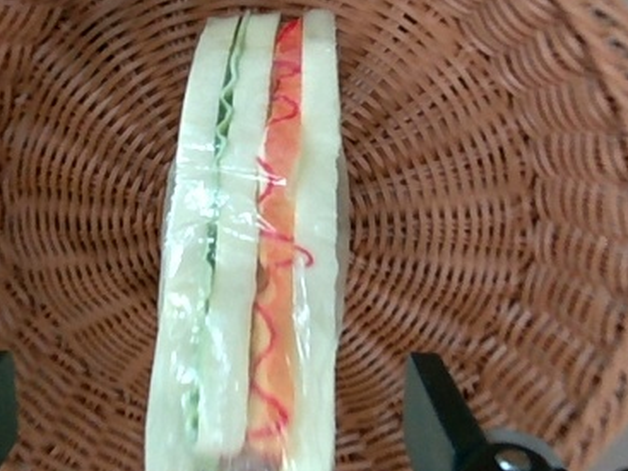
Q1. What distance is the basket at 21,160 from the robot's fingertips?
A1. About 15.4 cm

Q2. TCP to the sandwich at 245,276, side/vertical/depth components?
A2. Right 0.7 cm, up 1.4 cm, forward 2.3 cm

